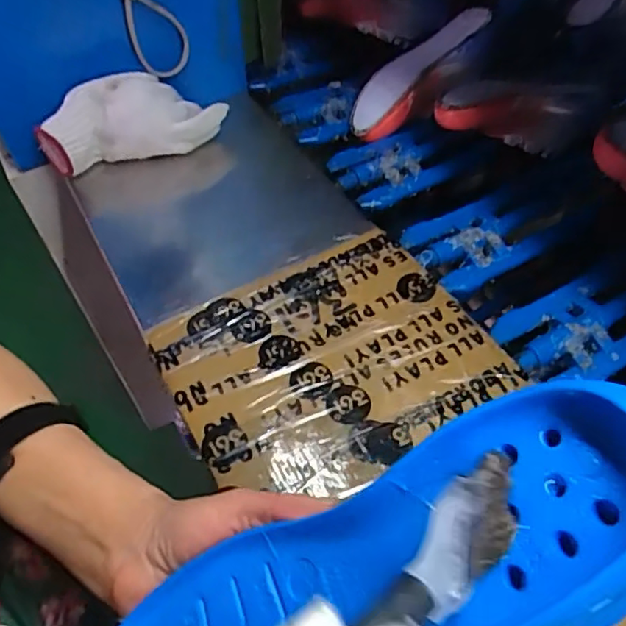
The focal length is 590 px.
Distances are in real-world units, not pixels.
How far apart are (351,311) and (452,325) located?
3.36 inches

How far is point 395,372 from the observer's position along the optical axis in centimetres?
46.7

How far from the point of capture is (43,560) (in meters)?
0.40

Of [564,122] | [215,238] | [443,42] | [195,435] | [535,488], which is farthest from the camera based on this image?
[215,238]

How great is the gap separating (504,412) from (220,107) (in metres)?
0.51

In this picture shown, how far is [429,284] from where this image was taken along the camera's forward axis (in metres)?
0.52

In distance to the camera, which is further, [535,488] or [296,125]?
[296,125]

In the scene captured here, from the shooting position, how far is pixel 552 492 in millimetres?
207

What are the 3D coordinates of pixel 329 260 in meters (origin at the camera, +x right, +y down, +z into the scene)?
(0.015, -0.049, 0.540)

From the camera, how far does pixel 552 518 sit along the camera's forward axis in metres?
0.20

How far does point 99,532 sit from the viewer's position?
0.30m

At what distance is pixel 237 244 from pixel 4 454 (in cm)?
53.5

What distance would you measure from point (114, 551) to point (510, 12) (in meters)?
0.92

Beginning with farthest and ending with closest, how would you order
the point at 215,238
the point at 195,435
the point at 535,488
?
the point at 215,238
the point at 195,435
the point at 535,488

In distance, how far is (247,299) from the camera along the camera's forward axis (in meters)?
0.52

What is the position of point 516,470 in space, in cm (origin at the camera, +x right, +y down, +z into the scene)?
(7.5, 5.8, 21.6)

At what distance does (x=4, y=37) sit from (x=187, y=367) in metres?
0.37

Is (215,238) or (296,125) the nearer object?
(296,125)

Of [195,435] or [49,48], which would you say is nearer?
[195,435]

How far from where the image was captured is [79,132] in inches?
23.34

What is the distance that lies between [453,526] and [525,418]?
50 millimetres

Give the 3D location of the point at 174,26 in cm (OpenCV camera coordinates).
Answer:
(-14.5, -30.0, 61.3)

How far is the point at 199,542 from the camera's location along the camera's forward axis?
272mm
